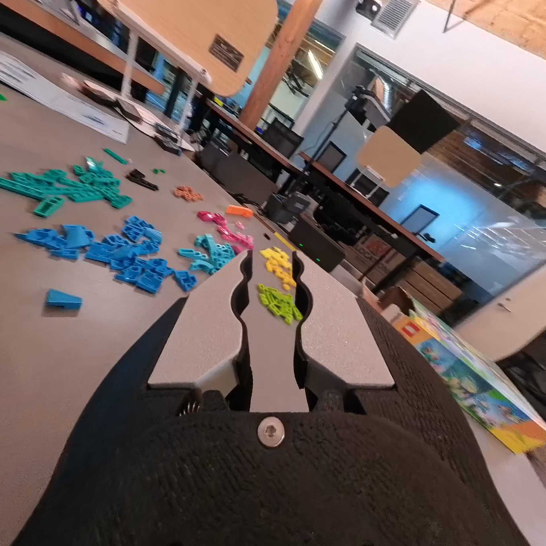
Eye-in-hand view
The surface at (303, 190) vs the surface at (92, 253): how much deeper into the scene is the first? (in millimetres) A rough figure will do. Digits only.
1852
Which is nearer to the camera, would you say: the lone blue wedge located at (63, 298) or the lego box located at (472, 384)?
lone blue wedge
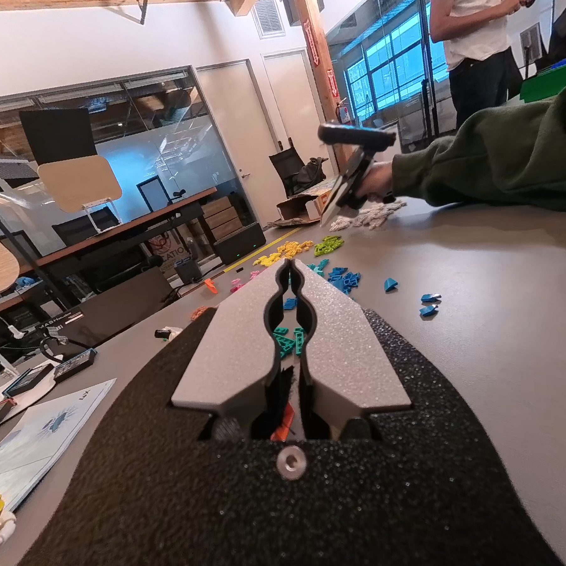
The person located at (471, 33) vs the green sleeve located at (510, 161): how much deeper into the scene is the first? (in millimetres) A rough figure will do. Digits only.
1177
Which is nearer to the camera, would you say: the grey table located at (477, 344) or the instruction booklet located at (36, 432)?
grey table
